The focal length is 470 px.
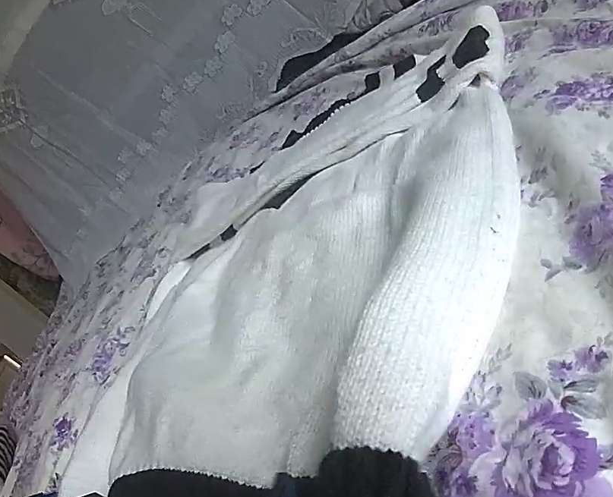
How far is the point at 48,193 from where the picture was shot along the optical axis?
1.205 meters

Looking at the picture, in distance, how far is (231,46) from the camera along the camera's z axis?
90.9 centimetres

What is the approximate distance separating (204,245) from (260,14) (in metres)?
0.628

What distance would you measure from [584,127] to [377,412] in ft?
0.486

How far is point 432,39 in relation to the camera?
1.506ft

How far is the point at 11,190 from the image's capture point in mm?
1220

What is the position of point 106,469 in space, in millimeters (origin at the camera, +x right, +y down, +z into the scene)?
(-126, 126, 243)

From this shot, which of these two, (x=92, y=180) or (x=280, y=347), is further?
(x=92, y=180)

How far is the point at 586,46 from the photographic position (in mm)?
234

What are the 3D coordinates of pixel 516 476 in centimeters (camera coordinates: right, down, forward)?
(4.9, 5.1, 9.1)

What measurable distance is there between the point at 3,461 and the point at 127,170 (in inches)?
31.45

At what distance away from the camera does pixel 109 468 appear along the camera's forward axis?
239 millimetres

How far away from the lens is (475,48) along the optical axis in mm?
302

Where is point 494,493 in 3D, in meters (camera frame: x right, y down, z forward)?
(0.044, 0.056, 0.092)

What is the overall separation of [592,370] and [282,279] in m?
0.179

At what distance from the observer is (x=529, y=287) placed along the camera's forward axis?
13.3 cm

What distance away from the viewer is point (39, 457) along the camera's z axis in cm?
38.5

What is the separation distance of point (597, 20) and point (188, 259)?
40.1 centimetres

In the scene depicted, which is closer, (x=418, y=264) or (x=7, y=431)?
(x=418, y=264)

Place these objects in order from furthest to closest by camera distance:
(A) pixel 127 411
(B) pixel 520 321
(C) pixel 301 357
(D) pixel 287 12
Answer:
1. (D) pixel 287 12
2. (A) pixel 127 411
3. (C) pixel 301 357
4. (B) pixel 520 321

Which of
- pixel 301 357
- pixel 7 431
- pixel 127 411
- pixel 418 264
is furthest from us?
pixel 7 431

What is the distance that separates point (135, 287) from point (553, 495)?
1.731 feet

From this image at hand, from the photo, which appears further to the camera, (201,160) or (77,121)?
(77,121)
